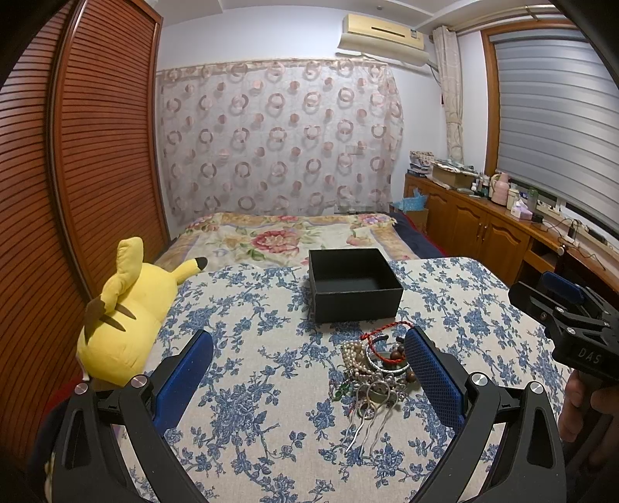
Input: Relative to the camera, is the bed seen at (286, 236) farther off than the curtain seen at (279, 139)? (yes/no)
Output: No.
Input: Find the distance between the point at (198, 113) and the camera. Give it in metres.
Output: Depth: 1.66 metres.
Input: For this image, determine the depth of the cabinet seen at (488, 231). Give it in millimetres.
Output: Depth: 1260 millimetres.
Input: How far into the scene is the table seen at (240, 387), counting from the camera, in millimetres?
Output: It's 247 millimetres away.
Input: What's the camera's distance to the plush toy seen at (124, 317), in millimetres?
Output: The camera is 443 millimetres from the plush toy seen at (124, 317).
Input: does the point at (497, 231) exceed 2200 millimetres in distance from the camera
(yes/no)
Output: No.
